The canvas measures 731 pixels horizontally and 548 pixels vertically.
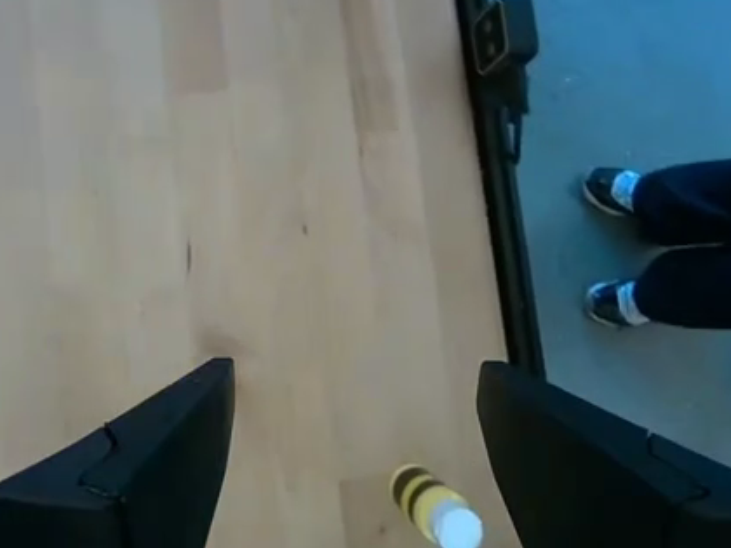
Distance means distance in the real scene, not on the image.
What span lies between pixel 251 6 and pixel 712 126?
1464mm

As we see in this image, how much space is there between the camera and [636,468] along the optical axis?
2.67 inches

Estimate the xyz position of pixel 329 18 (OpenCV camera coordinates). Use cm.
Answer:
(-2.9, -20.3, 44.9)

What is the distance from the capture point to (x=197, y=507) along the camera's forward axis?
80 mm

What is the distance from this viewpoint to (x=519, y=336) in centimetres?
45.3

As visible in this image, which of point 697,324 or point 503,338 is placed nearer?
point 503,338

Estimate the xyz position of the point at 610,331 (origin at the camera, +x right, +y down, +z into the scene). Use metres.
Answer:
(0.577, 0.138, 1.408)

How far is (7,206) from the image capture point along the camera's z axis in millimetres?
380

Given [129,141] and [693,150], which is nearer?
[129,141]

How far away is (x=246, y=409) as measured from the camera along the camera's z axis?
40.2cm

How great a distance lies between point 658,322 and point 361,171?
1.237m

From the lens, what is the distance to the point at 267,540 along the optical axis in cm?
39.5

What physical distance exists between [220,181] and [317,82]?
4.33 inches

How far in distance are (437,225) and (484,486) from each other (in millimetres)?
203

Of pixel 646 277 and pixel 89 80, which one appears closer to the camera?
pixel 89 80

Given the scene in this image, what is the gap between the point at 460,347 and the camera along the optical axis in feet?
1.456

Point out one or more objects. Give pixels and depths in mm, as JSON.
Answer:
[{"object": "yellow pot", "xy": [435, 510], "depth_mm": 339}]

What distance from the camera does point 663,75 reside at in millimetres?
1515
